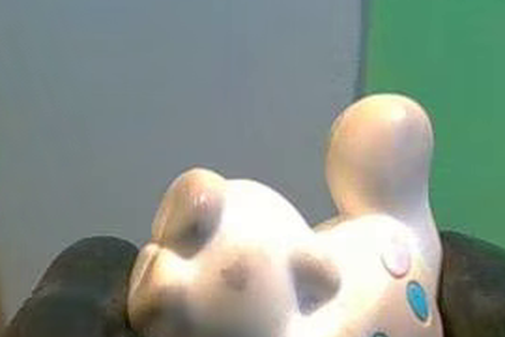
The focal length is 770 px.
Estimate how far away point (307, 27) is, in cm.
49.9
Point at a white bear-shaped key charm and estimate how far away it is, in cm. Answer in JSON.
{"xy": [298, 319], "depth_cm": 7.9}
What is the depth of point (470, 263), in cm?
8.6
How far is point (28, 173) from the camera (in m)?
0.55
